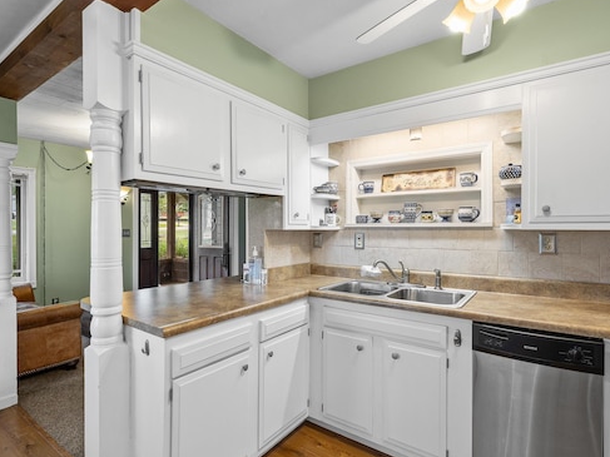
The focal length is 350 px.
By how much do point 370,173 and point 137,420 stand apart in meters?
2.46

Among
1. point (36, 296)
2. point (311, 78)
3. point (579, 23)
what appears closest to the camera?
point (579, 23)

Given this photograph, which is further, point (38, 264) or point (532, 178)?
point (38, 264)

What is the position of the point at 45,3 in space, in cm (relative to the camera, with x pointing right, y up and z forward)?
(-137, 119, 178)

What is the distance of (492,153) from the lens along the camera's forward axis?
8.45 feet

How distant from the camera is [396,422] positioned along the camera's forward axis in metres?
2.13

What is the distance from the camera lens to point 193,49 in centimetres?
202

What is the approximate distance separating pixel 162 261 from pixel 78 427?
3.17 meters

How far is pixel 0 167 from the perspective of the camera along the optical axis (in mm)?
2705

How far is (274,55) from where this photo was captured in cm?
268

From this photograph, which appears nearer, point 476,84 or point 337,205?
point 476,84

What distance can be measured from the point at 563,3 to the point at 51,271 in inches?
238

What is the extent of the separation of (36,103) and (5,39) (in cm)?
137

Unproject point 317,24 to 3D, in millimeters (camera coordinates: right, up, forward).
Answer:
(71, 1306, 2298)

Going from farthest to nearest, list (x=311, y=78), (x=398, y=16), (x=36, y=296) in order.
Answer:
(x=36, y=296) > (x=311, y=78) > (x=398, y=16)

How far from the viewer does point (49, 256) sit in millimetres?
4774

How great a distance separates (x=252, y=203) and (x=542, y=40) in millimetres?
2178

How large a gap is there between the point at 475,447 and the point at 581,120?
1.85 meters

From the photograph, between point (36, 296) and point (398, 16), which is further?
point (36, 296)

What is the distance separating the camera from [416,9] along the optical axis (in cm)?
164

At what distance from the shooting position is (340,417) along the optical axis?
2333mm

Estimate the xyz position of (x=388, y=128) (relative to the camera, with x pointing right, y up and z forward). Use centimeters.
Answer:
(61, 74, 268)

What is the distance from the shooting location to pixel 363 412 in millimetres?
2238
